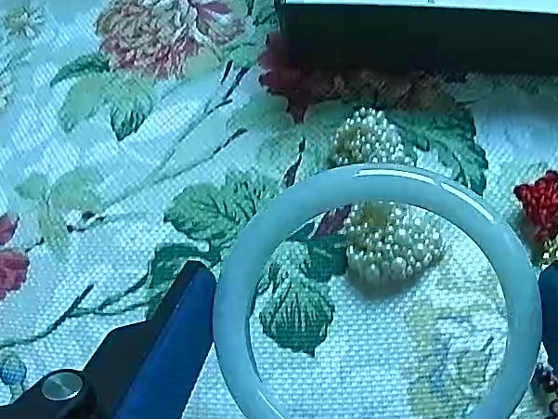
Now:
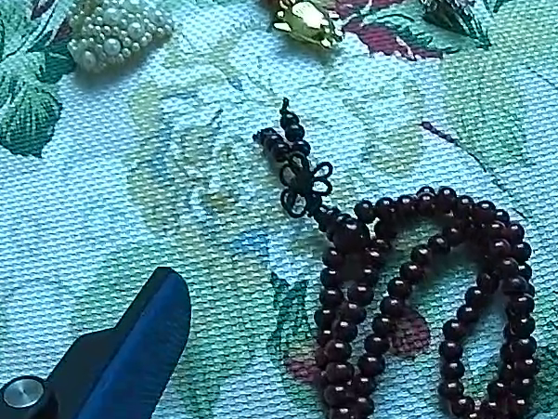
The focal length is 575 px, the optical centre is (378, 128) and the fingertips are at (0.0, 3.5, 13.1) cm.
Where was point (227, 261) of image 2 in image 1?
out of view
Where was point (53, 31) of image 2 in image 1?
[315, 223]
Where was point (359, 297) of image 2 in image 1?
out of view
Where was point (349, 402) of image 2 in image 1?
out of view
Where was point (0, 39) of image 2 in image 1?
[249, 215]
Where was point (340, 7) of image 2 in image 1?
out of view
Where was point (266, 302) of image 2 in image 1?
out of view
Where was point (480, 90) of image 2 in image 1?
out of view
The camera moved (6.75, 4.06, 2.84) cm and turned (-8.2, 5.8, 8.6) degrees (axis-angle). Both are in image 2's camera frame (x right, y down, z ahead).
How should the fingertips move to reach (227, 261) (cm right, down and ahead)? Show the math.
In image 1: out of view, so can't triangulate
Estimated depth ~ 13.1 cm
Right of the camera ~ -3.6 cm
Down from the camera ~ 3.2 cm
Offset = (right, down, depth) - fingertips = (-3.6, 3.2, 13.1) - (0.0, 3.5, 13.1) = (-3.6, -0.3, 0.0) cm
Is that point where the fingertips would close? maybe
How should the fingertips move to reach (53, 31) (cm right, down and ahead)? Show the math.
In image 1: (315, 223)
Lens distortion: too large to triangulate
Estimated depth ~ 16.3 cm
Right of the camera ~ -10.5 cm
Down from the camera ~ -3.2 cm
Offset = (right, down, depth) - fingertips = (-10.5, -3.2, 16.3) - (0.0, 3.5, 13.1) = (-10.5, -6.7, 3.2) cm
Is that point where the fingertips would close? no
